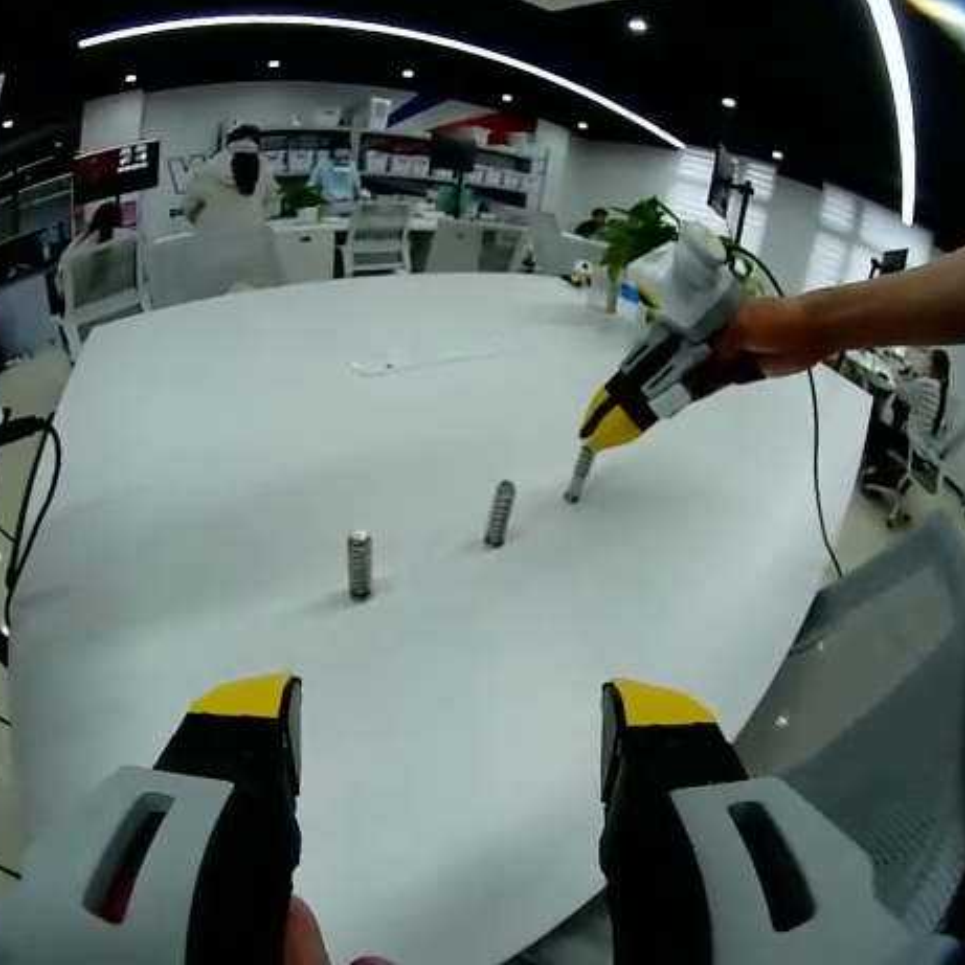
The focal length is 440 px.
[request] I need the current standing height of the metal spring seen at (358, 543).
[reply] about 5.7 centimetres
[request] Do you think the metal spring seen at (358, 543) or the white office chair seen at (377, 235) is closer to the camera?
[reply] the metal spring
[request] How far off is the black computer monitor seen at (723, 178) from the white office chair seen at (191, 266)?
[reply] about 230.1 centimetres
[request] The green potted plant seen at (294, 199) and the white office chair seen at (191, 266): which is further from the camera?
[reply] the green potted plant
